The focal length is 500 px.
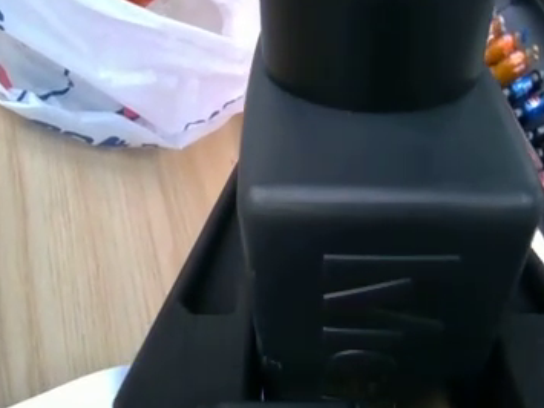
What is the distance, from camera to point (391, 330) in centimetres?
6.8

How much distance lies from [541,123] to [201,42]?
5.440 feet

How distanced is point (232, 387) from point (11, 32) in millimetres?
196

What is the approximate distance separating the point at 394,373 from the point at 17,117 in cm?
20.8

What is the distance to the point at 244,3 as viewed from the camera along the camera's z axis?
417 millimetres

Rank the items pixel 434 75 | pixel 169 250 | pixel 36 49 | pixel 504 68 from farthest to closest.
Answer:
pixel 504 68 > pixel 169 250 > pixel 36 49 > pixel 434 75

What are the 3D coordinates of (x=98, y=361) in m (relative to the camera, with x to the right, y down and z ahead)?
(-0.066, 0.061, 0.202)

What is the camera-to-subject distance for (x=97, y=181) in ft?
0.820

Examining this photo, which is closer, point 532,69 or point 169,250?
point 169,250

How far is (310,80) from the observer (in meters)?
0.063

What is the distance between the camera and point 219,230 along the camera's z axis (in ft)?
0.318

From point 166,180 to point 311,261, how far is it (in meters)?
0.252

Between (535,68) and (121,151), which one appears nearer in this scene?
(121,151)

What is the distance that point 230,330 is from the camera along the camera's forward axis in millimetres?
77

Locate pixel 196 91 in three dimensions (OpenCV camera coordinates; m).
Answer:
(-0.041, -0.062, 0.280)

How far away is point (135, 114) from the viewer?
0.267 metres

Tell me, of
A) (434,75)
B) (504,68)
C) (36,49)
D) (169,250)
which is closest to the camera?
(434,75)

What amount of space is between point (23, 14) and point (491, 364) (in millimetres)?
213

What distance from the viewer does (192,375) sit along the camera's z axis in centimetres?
7.1

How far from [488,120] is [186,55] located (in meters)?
0.222

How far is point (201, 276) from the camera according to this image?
88mm

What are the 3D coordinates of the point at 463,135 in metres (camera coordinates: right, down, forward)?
(0.024, -0.008, 0.060)

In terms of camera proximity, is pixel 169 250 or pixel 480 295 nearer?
pixel 480 295
